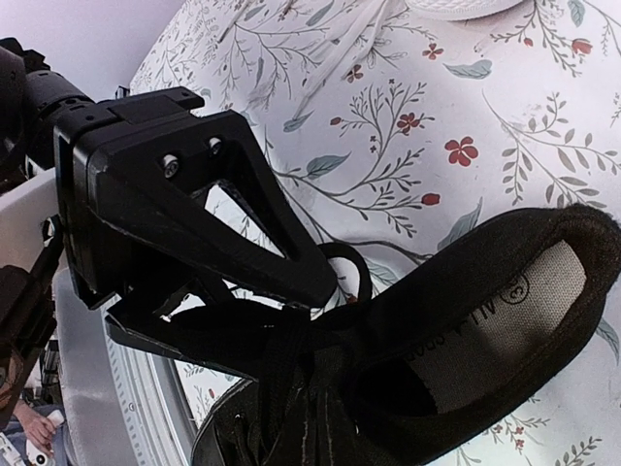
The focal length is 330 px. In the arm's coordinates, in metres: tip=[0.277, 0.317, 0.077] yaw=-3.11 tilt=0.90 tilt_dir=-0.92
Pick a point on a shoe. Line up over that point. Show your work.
Shoe: at (434, 358)
Where the gripper would land: (402, 366)
Gap right in the image: about 0.022 m
Gap up in the image: about 0.006 m
Image right, in the arm's axes = (cos(yaw), sin(yaw)) = (cos(-3.11), sin(-3.11)) = (-1.000, -0.032)
Image up, in the arm's axes = (-sin(yaw), cos(yaw)) = (0.032, -1.000)
Move = gap right * image right + gap up * image up = 0.022 * (-1.000, -0.032) + 0.006 * (0.032, -1.000) = (-0.022, -0.007) m
Goal = tip + move = (0.277, 0.317) + (-0.022, -0.007) = (0.255, 0.310) m
Distance to move = sqrt((-0.022)^2 + (-0.007)^2) = 0.023 m
Lined up before moving (within 0.02 m)? 0.023 >= 0.02, so no
